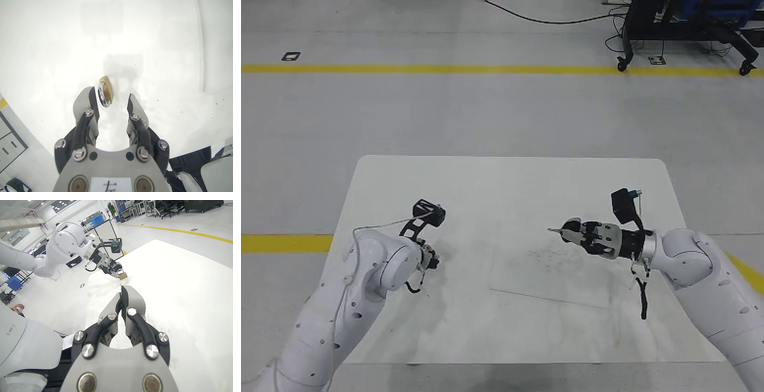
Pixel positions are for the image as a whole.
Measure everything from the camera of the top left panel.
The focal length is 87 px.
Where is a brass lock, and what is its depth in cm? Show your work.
Location: (107, 87)
Edge pixels: (102, 77), (108, 107)
Span in pixels = √((108 - 102)² + (107 - 77)²) = 31 px
Actual span ≈ 4.8 cm
Distance from the camera = focal length · actual span / span in pixels = 87 · 4.8 / 31 = 13.5 cm
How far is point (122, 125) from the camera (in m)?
0.199
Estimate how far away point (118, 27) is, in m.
0.136
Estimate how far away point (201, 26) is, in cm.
12.0
